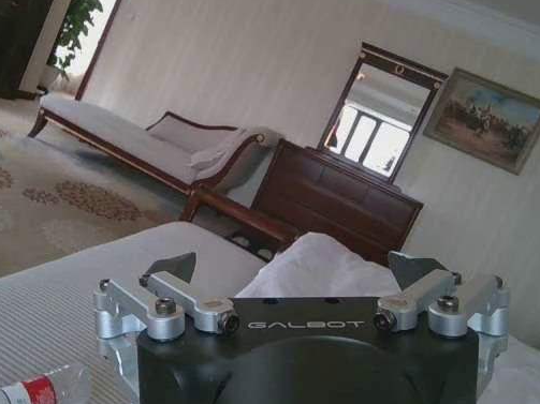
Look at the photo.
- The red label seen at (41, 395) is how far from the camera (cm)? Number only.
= 55.4
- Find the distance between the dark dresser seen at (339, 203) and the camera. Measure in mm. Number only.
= 3201
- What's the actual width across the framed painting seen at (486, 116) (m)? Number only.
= 0.817
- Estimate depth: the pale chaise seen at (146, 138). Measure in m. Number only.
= 3.588
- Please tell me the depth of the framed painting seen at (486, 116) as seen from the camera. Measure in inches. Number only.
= 134.1
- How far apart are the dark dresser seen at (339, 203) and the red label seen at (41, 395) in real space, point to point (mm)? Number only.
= 2772
